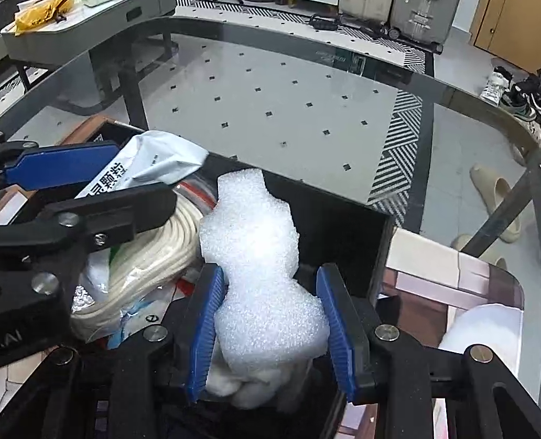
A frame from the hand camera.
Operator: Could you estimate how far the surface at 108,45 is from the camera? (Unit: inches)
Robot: 16.7
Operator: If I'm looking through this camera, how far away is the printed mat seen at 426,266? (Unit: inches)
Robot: 8.4
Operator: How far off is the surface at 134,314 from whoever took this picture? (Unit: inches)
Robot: 4.9
